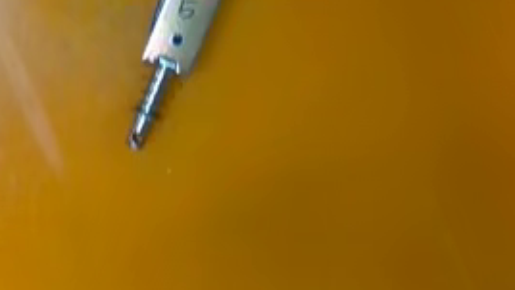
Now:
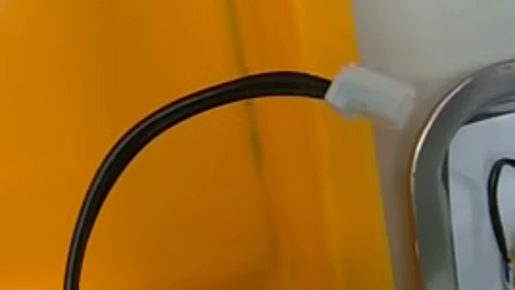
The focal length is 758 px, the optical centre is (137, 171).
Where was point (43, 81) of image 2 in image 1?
[397, 239]
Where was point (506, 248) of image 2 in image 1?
out of view
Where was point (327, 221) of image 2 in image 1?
out of view
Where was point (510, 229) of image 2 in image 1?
out of view
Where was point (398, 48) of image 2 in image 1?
out of view
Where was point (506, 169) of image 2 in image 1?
out of view
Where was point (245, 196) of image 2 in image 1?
out of view
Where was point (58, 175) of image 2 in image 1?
out of view
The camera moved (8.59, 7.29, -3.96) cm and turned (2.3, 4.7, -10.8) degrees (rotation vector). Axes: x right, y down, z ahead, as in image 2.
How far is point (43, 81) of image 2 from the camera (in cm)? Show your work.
Match in image 1: (397, 239)
Lens distortion: small
Without the rotation = (397, 239) rotated by (-2.3, -4.7, 10.8) degrees = (311, 309)
Shift in x = 311 - 43 = 268 px
Pixels from centre = 311 - 137 = 174 px
Depth = (focal length * move right - pixels from centre * move ahead) / shift = (758 * 8.59 - 174 * (-3.96)) / 268 = (6511.22 - (-689.04)) / 268 = 7200.26 / 268 = 26.9 cm
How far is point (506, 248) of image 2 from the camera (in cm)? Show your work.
Match in image 1: out of view, so can't triangulate
Estimated depth ≈ 28.8 cm
